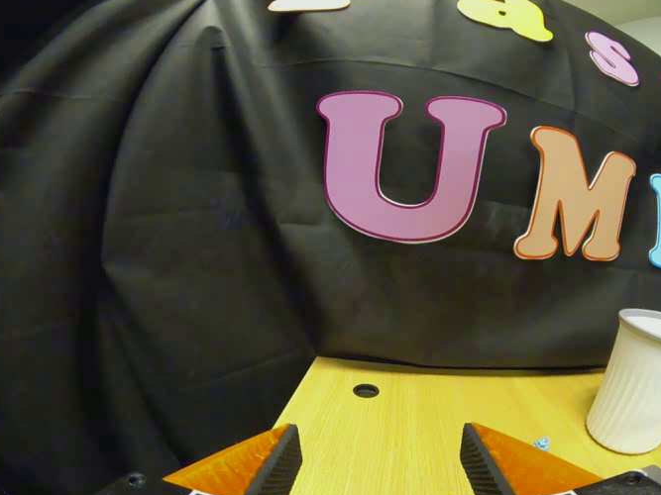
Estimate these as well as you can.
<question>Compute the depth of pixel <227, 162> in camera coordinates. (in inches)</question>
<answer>22.5 in.</answer>
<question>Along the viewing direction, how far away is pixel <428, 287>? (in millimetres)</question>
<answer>589 mm from the camera.</answer>
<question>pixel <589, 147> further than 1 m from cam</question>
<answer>No</answer>
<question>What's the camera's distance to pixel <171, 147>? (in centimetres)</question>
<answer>It's about 51.1 cm away.</answer>
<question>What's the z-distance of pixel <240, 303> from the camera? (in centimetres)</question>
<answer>Depth: 60.7 cm.</answer>
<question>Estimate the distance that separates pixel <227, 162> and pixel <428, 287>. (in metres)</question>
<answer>I'd say 0.478 m.</answer>
